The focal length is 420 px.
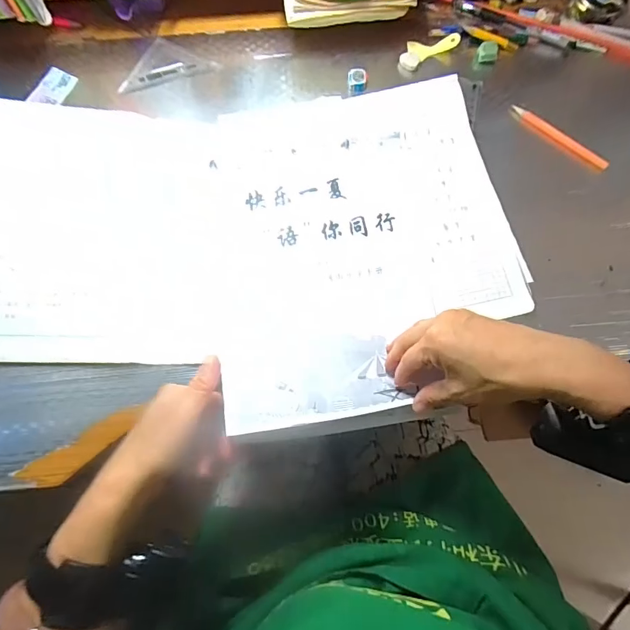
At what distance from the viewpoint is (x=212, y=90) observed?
47.7cm

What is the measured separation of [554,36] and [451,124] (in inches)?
6.54

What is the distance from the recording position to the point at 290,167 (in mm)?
434

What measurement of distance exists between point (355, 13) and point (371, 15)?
1.8cm

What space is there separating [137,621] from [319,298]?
0.940ft

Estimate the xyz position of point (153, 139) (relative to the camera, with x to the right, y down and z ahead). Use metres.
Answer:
(-0.167, -0.181, 0.437)

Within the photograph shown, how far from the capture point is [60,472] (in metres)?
0.371

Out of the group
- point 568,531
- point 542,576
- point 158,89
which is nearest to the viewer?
point 542,576

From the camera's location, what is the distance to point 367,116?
445 mm

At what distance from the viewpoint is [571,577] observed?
958 millimetres

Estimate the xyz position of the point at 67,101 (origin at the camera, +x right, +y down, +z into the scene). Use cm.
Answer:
(-27.8, -24.1, 47.5)

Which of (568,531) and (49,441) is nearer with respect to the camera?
(49,441)

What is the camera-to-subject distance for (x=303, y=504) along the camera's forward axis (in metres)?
0.494

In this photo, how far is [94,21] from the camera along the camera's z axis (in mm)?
487

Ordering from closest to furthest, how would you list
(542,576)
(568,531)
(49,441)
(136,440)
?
(136,440)
(49,441)
(542,576)
(568,531)

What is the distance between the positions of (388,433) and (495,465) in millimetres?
694

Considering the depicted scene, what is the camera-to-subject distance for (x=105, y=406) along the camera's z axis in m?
0.389

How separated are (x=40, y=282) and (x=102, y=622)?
0.284 meters

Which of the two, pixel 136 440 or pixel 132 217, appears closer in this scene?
pixel 136 440

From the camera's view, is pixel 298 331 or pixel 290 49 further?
pixel 290 49

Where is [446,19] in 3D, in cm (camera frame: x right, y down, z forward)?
(15.3, -34.3, 49.1)

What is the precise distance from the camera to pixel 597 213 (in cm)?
44.4

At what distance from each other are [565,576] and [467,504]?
2.515 feet
